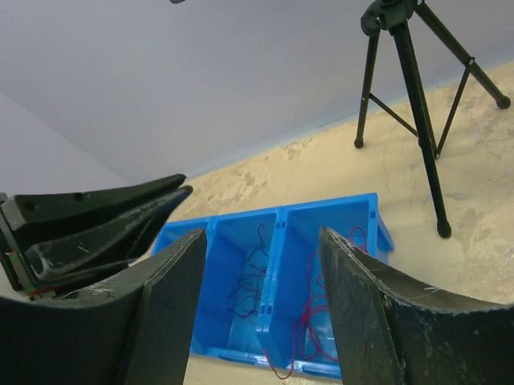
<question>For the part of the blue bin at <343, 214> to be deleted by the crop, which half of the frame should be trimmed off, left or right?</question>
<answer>right</answer>
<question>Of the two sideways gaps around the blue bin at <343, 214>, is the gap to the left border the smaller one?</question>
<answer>no</answer>
